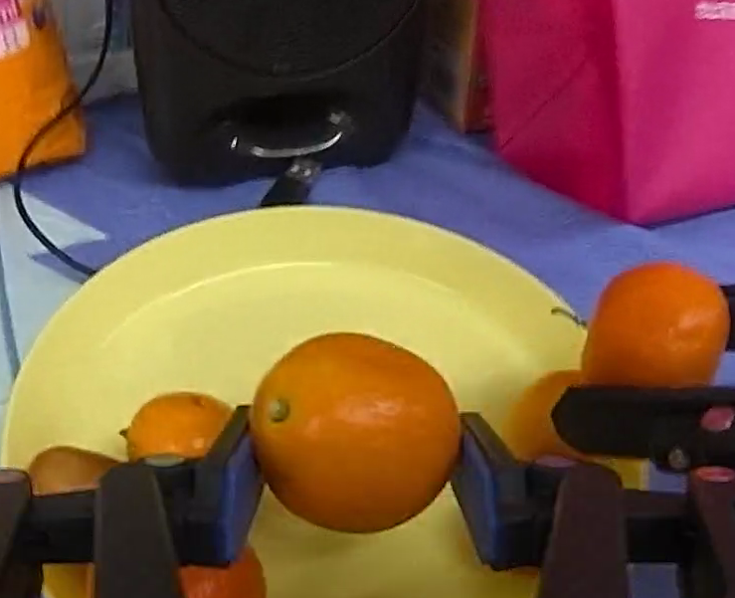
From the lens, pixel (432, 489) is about 13.3 centimetres away.
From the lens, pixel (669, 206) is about 31.3 centimetres away.
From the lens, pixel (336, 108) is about 31.6 centimetres away.
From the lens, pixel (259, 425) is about 13.5 centimetres away.
